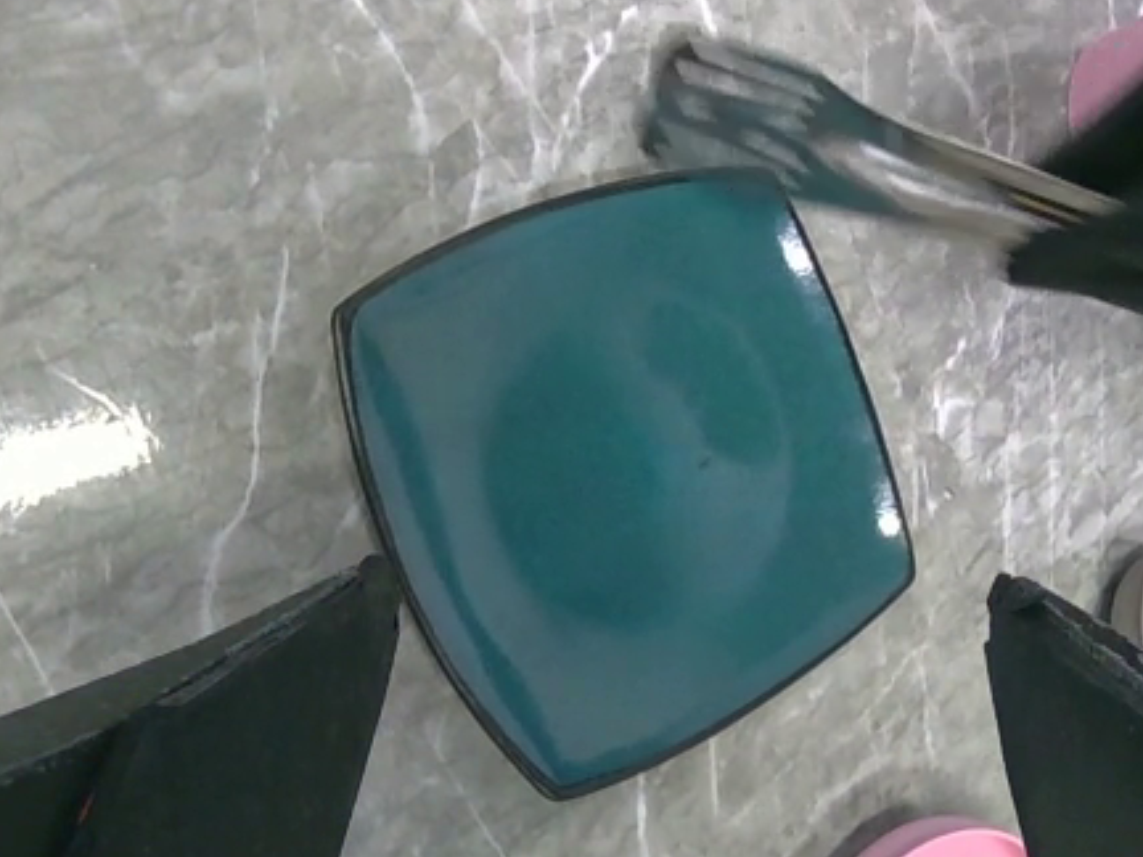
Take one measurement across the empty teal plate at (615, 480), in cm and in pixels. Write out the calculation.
Real size ≈ 18.7 cm
Edge pixels: (517, 212), (735, 721)
Size in pixels = √((735 − 517)² + (721 − 212)²) = 554 px
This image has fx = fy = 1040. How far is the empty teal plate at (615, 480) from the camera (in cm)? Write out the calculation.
Distance from the camera = focal length × real size / size in pixels = 1040 × 18.7 / 554 = 35.1 cm
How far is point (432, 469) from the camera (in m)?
0.315
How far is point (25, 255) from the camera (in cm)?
28.0
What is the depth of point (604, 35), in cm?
37.2
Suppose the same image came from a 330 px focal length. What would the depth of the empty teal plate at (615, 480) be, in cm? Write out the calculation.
Distance from the camera = focal length × real size / size in pixels = 330 × 18.7 / 554 = 11.1 cm
